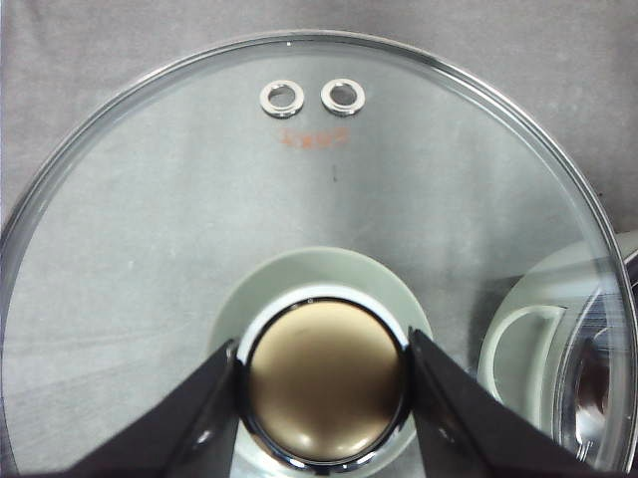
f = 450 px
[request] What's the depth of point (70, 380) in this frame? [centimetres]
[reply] Somewhere near 36.0 cm.
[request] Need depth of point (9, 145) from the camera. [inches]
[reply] The camera is 16.1 in from point (9, 145).
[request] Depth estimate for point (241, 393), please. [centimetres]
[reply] Its depth is about 10.4 cm.
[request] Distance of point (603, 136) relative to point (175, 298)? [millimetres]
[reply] ~411 mm
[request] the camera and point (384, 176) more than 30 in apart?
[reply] No.
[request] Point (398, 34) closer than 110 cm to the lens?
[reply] Yes.
